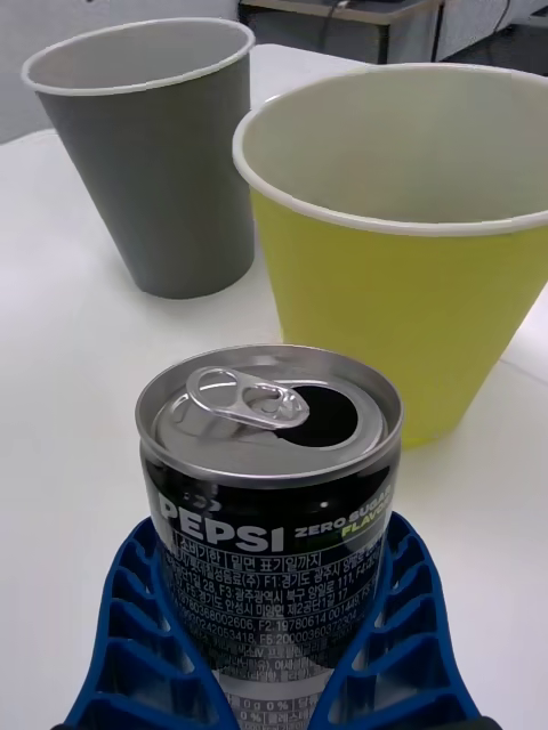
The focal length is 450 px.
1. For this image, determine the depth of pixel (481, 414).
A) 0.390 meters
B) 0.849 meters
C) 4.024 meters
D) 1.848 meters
A
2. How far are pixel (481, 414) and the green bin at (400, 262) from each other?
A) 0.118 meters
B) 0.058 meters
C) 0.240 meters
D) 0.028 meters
C
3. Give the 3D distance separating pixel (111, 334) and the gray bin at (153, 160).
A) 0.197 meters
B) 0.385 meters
A
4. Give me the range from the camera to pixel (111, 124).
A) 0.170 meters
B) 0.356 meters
B
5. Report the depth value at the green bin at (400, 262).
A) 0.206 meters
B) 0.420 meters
A
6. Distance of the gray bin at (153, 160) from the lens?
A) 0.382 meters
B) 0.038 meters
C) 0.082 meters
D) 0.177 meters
A
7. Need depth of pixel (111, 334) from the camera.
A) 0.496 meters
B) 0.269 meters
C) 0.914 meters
A
